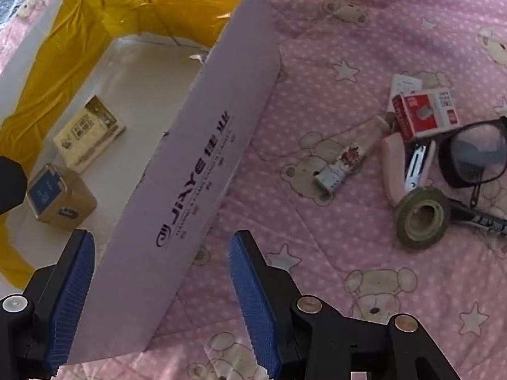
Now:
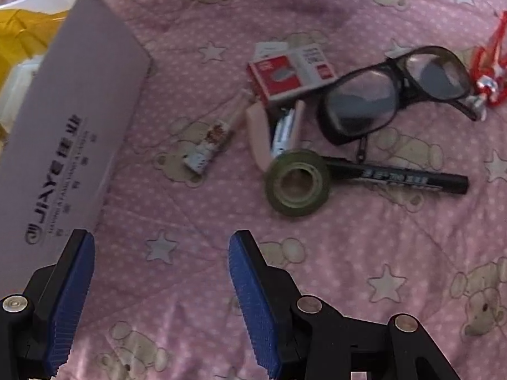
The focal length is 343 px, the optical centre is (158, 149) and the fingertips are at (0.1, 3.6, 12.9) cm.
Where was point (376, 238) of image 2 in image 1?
[472, 277]
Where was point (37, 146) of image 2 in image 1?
[191, 140]
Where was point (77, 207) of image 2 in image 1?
[203, 209]
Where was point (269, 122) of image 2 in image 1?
[406, 155]
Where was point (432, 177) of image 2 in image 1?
out of view
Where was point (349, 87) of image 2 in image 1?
[468, 136]
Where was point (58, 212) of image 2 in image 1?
[188, 213]
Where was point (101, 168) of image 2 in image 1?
[229, 170]
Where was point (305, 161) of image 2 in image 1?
[435, 199]
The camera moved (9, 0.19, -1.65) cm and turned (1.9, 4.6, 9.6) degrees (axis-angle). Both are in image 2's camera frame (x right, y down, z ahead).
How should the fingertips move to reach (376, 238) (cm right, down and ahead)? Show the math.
Match in image 1: (472, 277)
Lens distortion: too large to triangulate
Depth by eye ≈ 19.8 cm
Right of the camera ≈ 15.3 cm
Down from the camera ≈ 6.2 cm
Offset = (right, down, depth) − fingertips = (15.3, 6.2, 19.8) − (0.1, 3.6, 12.9) = (15.2, 2.6, 6.9) cm
Between the fingers? no
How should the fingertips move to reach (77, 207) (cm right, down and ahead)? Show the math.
Match in image 1: (203, 209)
Lens distortion: small
Corrected for the turn = (203, 209) rotated by (-1.9, -4.6, -9.6) degrees = (186, 214)
Disparity in x = 186 − 77 = 109 px
Pixels from centre = 186 − 158 = 28 px
Depth = (focal length × move right − pixels from centre × move ahead) ÷ disparity = (343 × 9 − 28 × (-1.65)) ÷ 109 = (3087 − (-46.2)) ÷ 109 = 3133.2 ÷ 109 = 28.7 cm
Right of the camera ≈ -7.0 cm
Down from the camera ≈ 5.1 cm
Offset = (right, down, depth) − fingertips = (-7.0, 5.1, 28.7) − (0.1, 3.6, 12.9) = (-7.1, 1.5, 15.8) cm
Between the fingers? no
